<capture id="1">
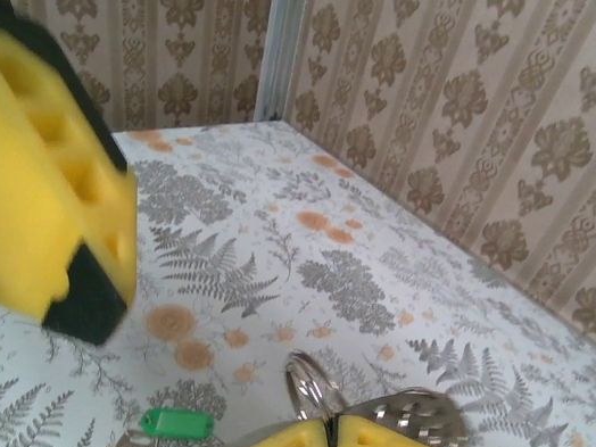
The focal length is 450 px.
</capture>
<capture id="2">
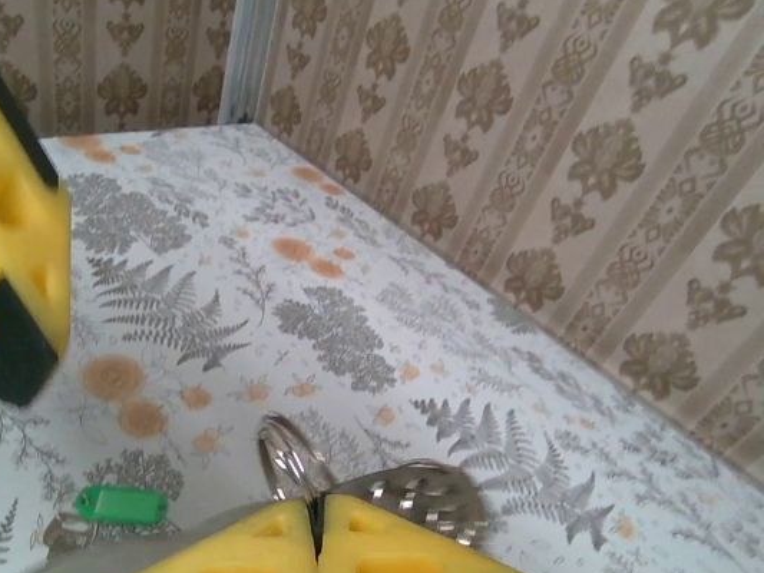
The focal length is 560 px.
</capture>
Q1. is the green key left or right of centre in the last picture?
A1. left

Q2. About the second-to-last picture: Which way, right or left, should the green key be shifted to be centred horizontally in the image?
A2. right

